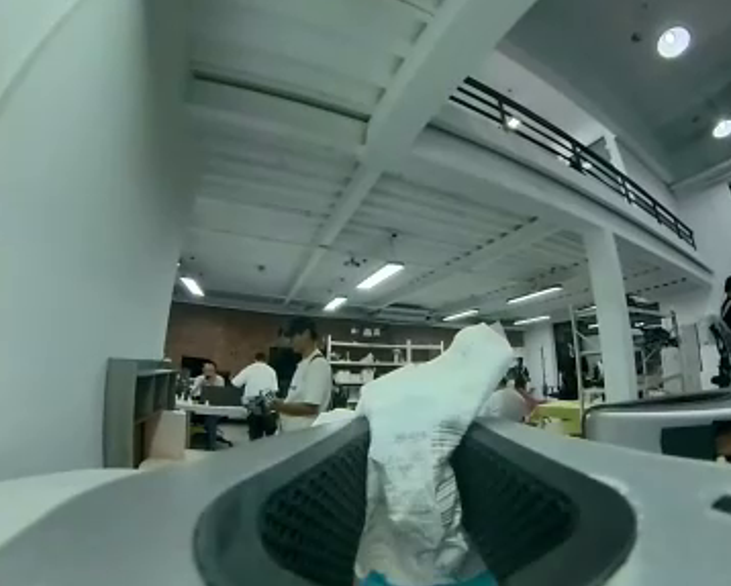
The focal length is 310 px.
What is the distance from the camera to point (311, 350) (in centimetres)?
220.6

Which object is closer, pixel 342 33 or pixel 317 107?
pixel 342 33

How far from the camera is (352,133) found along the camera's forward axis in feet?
5.85

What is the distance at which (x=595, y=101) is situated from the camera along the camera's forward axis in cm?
355.4

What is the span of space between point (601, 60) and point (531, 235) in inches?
125.99

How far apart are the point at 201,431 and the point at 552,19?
7.27 metres

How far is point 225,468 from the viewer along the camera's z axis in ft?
0.23

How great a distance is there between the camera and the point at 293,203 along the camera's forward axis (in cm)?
294.2

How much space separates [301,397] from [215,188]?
204.2 centimetres

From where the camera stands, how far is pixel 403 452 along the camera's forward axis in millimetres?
104

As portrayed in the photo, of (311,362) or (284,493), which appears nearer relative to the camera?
(284,493)

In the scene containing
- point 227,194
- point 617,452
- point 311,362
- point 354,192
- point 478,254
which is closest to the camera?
point 617,452

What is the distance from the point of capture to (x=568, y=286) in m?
4.19

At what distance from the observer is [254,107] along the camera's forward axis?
159.4 centimetres

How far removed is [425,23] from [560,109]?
13.311ft

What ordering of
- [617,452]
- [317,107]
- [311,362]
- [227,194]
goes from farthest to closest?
[227,194], [311,362], [317,107], [617,452]

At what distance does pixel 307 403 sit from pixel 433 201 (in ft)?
6.70

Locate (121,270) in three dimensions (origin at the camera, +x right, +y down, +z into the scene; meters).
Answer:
(-1.091, -0.082, 1.210)

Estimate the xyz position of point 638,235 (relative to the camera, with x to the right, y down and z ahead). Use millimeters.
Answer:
(3222, -640, 2785)

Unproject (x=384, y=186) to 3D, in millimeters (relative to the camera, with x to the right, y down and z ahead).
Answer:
(158, -928, 2579)

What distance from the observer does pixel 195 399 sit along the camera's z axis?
148.26 inches

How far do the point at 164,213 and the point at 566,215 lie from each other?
3.05 meters

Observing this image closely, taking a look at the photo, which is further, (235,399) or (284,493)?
(235,399)
